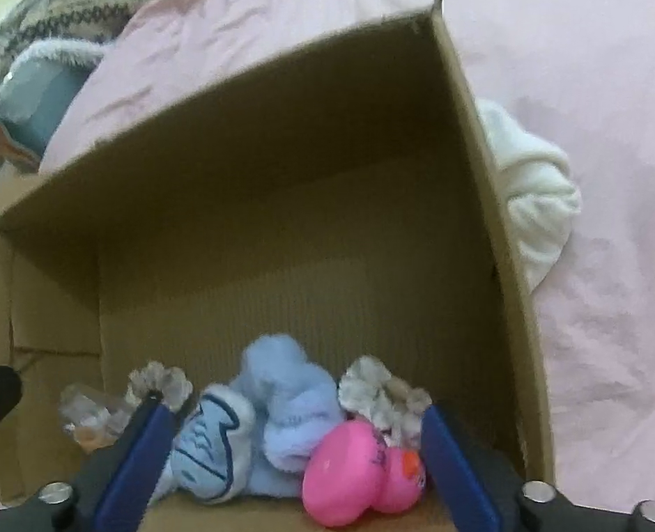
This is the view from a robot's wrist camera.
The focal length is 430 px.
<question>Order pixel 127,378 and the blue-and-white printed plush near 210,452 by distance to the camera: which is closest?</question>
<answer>The blue-and-white printed plush near 210,452.</answer>
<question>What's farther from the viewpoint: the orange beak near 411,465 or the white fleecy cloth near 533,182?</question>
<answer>The white fleecy cloth.</answer>
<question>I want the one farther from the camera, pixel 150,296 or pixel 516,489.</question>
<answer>Pixel 150,296.</answer>
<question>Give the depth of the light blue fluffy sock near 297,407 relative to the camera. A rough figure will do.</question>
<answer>Approximately 18 centimeters.</answer>
